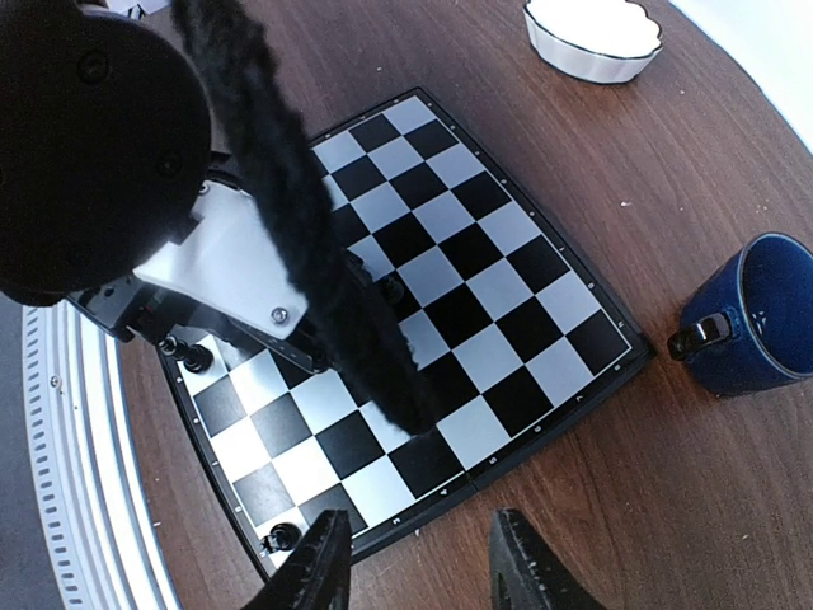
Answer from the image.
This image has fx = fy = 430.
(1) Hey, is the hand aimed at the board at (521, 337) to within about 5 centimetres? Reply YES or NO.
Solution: NO
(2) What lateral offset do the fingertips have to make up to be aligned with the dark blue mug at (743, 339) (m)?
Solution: 0.173 metres right
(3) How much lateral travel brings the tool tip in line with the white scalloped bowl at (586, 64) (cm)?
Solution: 15.0 centimetres right
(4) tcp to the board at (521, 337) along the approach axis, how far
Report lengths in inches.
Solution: around 6.4 inches
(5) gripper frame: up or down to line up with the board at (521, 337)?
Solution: down
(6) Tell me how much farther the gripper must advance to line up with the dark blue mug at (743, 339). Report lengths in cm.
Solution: around 9.6 centimetres
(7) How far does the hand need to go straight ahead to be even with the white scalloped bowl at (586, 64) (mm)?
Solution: around 317 millimetres
